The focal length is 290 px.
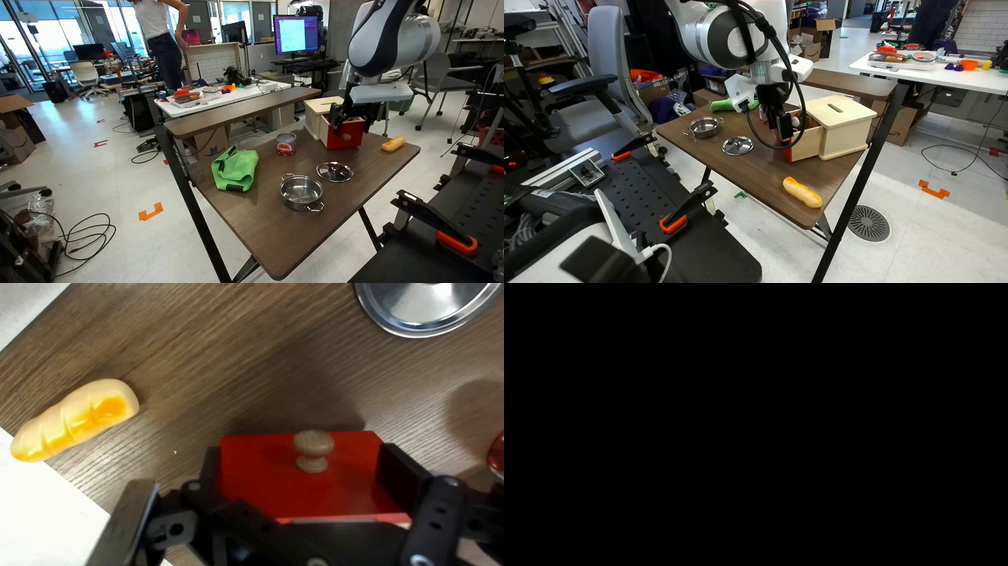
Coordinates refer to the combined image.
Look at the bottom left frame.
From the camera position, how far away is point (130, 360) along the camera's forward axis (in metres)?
0.209

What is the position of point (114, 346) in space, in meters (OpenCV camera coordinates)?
(-0.098, -0.056, 0.205)

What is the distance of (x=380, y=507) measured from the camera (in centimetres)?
14.0

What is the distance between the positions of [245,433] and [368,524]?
14.7cm

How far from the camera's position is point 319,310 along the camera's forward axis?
193mm

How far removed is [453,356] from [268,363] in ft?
0.429

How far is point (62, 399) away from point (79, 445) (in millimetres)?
40

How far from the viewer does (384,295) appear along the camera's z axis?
0.604ft

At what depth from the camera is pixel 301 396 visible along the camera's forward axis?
219 millimetres

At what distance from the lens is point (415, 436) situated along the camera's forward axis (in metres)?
0.232

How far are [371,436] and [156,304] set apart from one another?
0.173 meters

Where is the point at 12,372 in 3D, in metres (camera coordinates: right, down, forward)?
(-0.176, -0.039, 0.213)

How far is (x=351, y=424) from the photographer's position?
0.749 feet

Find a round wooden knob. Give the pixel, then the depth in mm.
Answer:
[313, 449], 163 mm

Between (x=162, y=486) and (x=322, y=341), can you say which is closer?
(x=322, y=341)

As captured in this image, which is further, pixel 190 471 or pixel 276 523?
pixel 190 471

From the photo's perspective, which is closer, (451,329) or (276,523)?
(276,523)

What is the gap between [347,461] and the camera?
17.7 cm
